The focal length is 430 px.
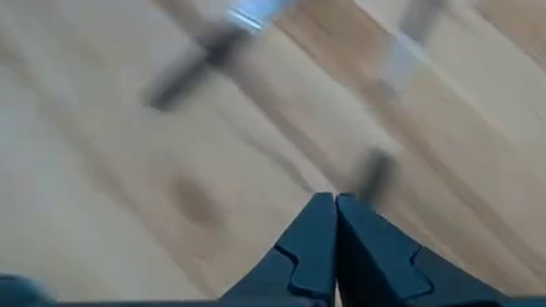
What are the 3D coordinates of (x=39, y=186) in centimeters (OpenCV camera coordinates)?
(-14.3, 2.0, 27.4)

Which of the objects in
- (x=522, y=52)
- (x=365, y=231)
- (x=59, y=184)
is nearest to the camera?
(x=365, y=231)

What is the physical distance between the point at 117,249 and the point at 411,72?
19.9cm

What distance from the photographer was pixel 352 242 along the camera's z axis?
82mm

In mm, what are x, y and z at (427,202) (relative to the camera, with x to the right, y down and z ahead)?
(85, 27, 233)

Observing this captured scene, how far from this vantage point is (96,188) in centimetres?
26.7

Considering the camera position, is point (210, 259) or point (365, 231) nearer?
point (365, 231)

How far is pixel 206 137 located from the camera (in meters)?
0.260

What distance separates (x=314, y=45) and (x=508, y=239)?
0.501 feet

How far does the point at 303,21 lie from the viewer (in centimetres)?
25.9

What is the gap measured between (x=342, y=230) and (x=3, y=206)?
26.2 cm

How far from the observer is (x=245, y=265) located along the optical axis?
246 millimetres

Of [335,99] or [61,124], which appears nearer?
[335,99]

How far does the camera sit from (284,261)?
0.229ft

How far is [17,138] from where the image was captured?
0.281m

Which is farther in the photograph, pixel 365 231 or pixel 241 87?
pixel 241 87

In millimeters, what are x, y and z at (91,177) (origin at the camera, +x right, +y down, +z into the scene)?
(-110, 14, 269)

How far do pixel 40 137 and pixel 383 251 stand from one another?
264mm

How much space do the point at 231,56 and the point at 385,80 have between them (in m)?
0.094

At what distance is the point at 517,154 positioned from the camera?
0.228 metres

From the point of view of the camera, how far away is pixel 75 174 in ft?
0.888

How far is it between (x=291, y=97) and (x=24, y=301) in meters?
0.191

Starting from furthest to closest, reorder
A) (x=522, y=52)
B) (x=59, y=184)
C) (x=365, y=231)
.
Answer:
(x=59, y=184)
(x=522, y=52)
(x=365, y=231)
